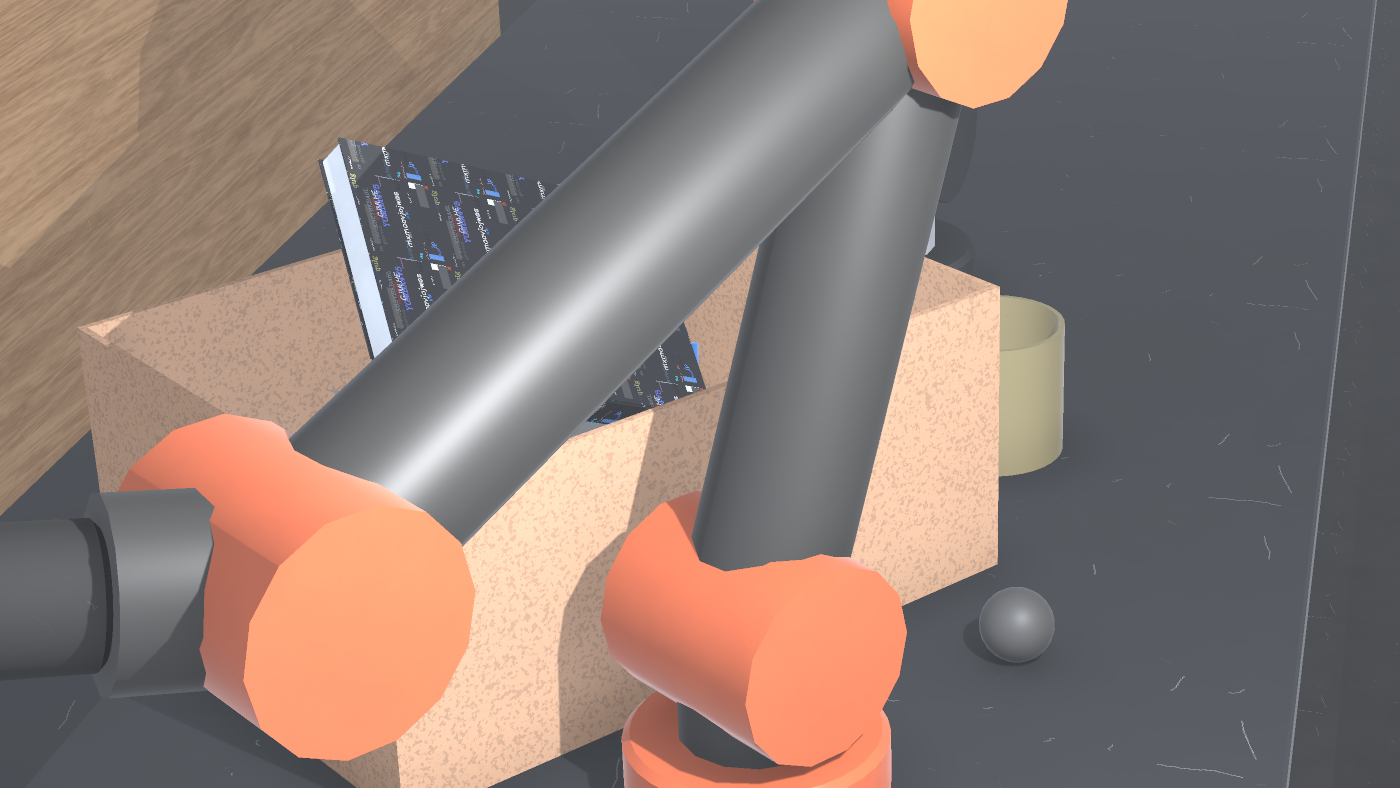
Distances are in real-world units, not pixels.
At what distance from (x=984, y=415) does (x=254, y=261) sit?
1.03 m

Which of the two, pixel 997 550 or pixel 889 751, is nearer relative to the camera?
pixel 889 751

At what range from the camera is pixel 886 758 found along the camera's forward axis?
1346 millimetres

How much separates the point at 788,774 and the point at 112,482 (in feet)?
1.44

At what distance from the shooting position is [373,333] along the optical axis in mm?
1415

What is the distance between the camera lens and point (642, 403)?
149.5 centimetres

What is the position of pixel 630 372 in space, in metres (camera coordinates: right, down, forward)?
(-0.028, -0.009, 1.141)

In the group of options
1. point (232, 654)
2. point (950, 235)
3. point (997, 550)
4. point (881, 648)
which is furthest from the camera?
point (950, 235)

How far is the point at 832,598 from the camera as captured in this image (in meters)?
1.29

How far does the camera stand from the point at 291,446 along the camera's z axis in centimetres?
106.3

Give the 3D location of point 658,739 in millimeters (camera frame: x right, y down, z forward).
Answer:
(-20, 168, 1355)

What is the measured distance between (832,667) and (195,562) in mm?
387

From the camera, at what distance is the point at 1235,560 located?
157.4 centimetres

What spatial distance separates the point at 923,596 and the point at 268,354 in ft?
1.30

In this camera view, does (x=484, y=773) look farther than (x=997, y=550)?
No

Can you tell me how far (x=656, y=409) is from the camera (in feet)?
4.53

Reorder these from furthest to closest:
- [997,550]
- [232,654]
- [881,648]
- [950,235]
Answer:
[950,235] → [997,550] → [881,648] → [232,654]

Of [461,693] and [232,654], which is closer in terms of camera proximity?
[232,654]

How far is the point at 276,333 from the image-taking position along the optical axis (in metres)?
1.58

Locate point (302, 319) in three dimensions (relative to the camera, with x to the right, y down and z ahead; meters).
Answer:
(-0.227, -0.043, 1.591)

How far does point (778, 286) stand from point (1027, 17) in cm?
16.6

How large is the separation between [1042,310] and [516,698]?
1.609ft

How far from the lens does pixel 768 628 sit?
126.6 centimetres
